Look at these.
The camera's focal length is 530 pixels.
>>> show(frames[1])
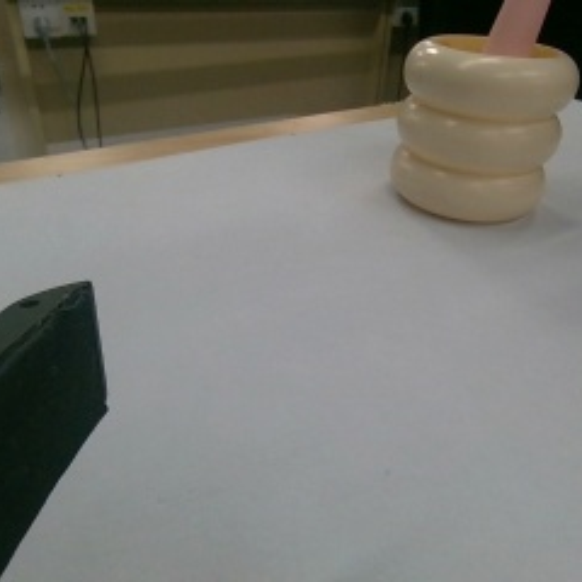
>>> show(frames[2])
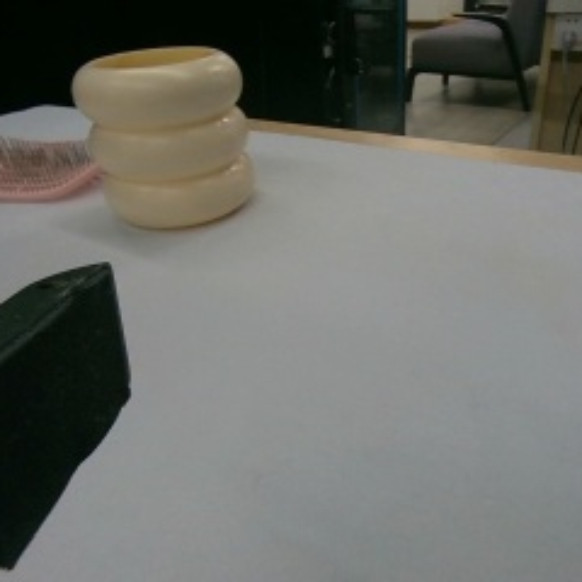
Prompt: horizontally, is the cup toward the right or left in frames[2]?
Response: Left

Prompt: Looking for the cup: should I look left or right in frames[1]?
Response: Right

